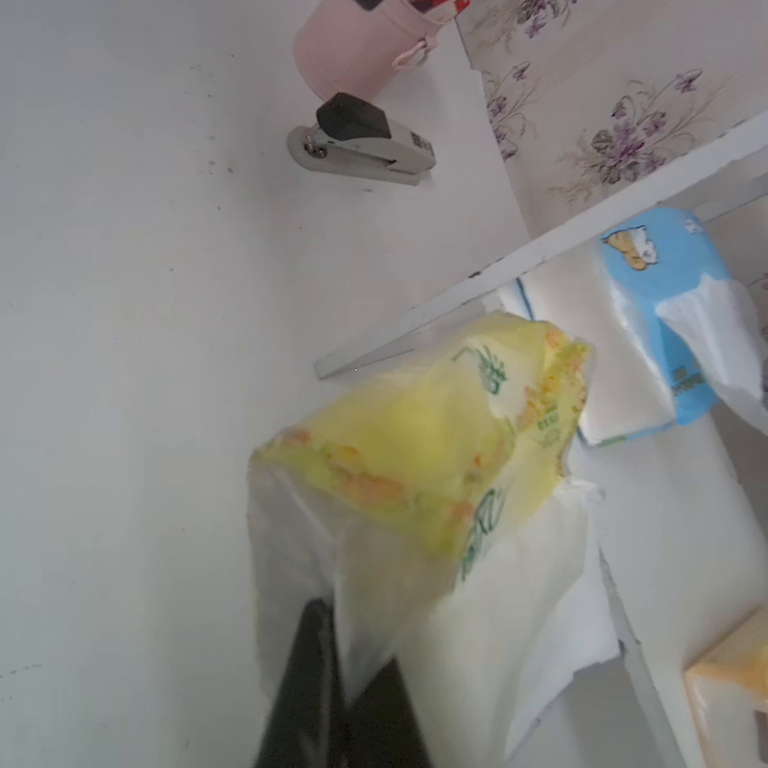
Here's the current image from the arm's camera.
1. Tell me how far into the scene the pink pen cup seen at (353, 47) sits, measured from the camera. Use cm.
46.5 cm
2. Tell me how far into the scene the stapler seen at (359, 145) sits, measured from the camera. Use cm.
46.1 cm
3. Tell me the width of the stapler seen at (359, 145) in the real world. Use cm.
6.6 cm
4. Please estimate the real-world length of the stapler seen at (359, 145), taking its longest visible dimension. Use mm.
131 mm
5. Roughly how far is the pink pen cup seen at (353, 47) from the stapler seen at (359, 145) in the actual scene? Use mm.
79 mm
